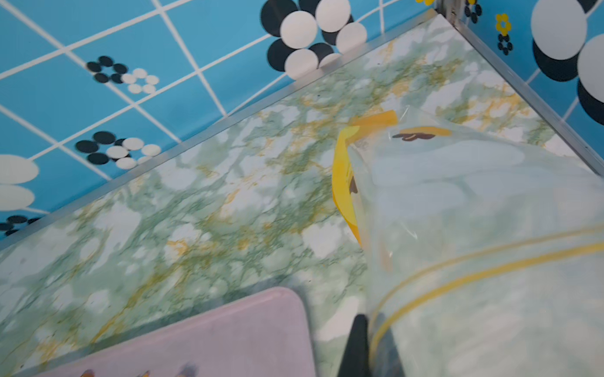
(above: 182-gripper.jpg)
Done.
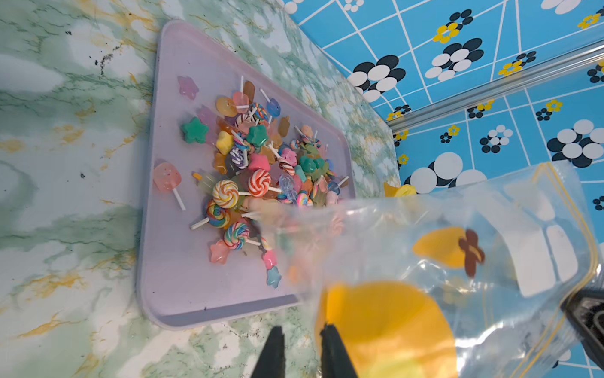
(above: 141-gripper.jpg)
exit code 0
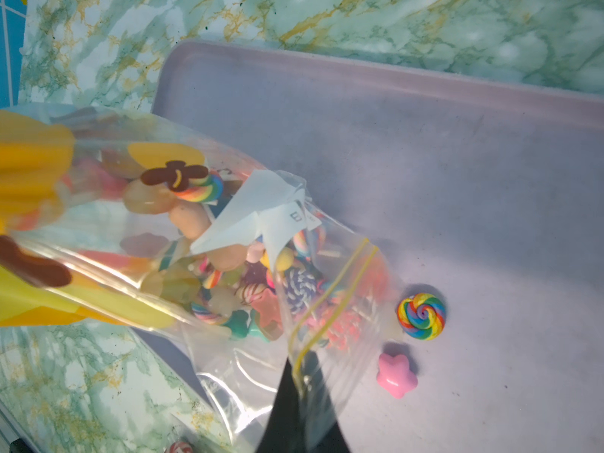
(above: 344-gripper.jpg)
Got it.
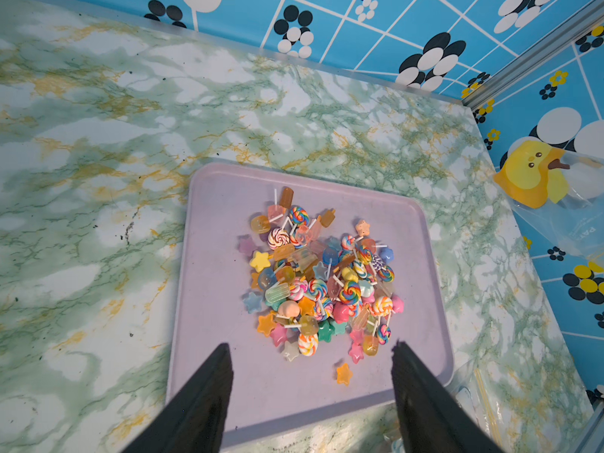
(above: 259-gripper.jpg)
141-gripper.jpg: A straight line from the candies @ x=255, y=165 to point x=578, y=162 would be 0.820 metres long.
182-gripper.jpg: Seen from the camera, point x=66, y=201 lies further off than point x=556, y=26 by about 0.260 metres.
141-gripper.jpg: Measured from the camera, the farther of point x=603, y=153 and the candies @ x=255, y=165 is point x=603, y=153.
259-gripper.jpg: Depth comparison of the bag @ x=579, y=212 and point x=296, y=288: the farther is the bag @ x=579, y=212.
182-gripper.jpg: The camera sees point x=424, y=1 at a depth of 0.452 metres.
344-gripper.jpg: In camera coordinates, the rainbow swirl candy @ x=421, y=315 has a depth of 0.154 metres.
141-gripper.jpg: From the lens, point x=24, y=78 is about 0.185 metres away.
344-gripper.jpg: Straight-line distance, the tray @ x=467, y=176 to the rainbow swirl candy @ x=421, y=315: 0.081 metres.
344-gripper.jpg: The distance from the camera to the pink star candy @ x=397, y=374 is 0.157 metres.
